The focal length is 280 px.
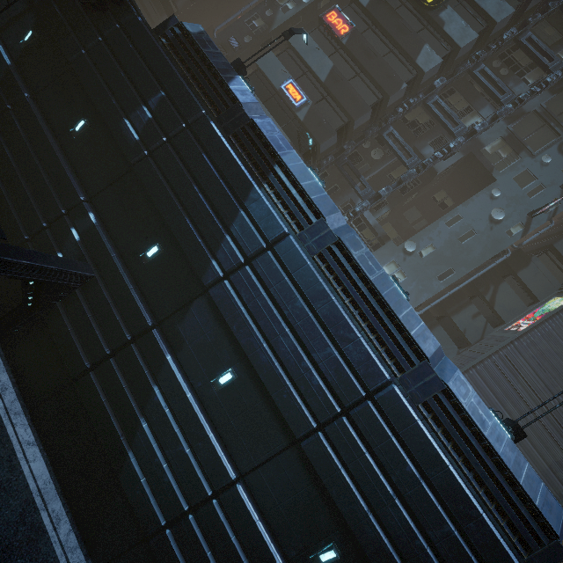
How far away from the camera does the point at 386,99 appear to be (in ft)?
68.0

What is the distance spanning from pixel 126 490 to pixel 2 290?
9297 mm

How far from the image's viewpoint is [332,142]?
21.1 m

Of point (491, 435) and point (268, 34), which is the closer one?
point (491, 435)

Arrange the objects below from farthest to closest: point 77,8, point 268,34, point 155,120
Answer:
1. point 268,34
2. point 77,8
3. point 155,120

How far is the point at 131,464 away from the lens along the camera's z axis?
9672mm

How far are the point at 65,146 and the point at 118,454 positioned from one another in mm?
12473

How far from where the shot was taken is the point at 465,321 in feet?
71.6

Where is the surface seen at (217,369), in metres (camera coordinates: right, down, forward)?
(-2.24, 3.08, 9.91)

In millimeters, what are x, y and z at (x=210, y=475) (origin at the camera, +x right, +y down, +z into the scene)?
(-2333, 6390, 9273)

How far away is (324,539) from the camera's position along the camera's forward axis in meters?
8.78

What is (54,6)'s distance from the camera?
1280 centimetres

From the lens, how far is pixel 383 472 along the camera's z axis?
8797mm

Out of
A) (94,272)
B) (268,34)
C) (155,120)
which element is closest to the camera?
(94,272)

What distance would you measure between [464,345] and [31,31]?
31.9 metres

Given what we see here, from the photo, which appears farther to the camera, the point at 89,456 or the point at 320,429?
the point at 89,456

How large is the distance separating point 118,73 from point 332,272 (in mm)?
12245

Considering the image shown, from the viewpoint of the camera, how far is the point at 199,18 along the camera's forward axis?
32.6 metres

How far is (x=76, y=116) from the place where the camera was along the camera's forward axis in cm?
1211

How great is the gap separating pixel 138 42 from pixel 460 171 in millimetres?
24723

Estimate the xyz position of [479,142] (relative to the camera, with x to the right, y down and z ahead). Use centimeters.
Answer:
(1546, -1080, 2194)

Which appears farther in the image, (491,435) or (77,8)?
(77,8)

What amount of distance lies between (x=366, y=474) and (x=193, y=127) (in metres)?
13.6
